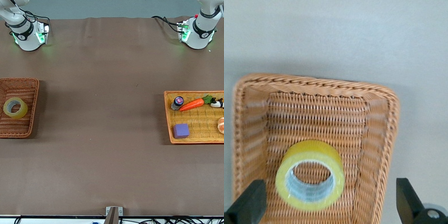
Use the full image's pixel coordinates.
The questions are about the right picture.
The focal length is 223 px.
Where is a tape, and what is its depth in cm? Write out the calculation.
Position in the image: (311, 149)
Opposite edges: (309, 140), (309, 211)
Size in pixels = 211 - 140 = 71 px
True size: about 12.2 cm
Distance from the camera = focal length * true size / size in pixels = 223 * 12.2 / 71 = 38.3 cm
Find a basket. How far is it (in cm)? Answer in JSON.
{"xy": [315, 82], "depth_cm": 31.8}
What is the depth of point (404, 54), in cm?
37.3
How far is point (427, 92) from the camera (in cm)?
39.0
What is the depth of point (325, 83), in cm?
32.0
